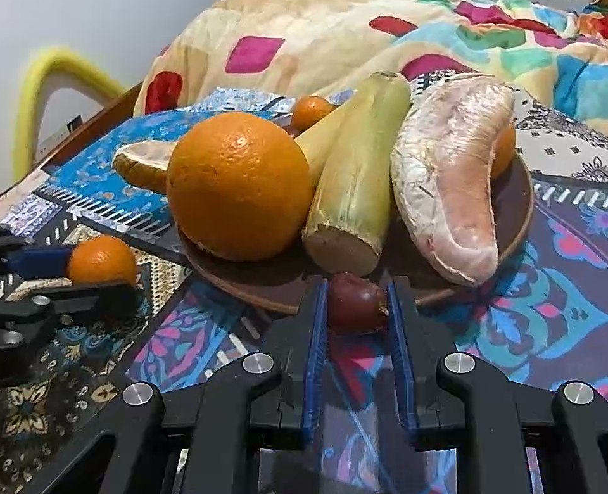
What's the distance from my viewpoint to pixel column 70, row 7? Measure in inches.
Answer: 38.5 in
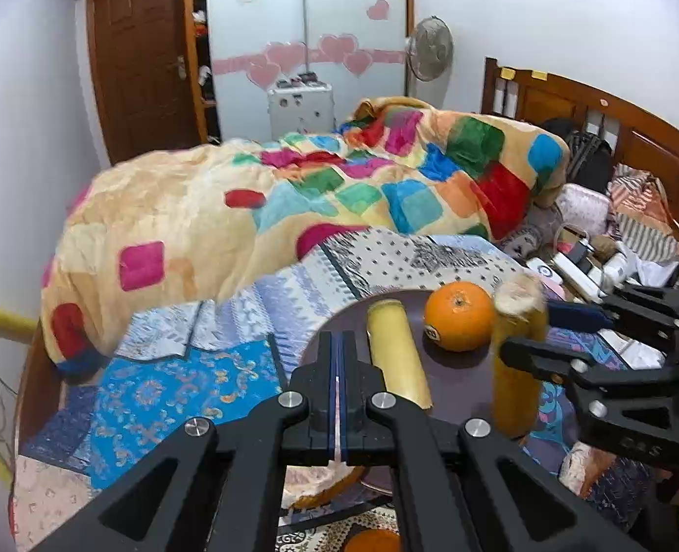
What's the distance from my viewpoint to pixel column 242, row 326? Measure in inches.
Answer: 14.9 in
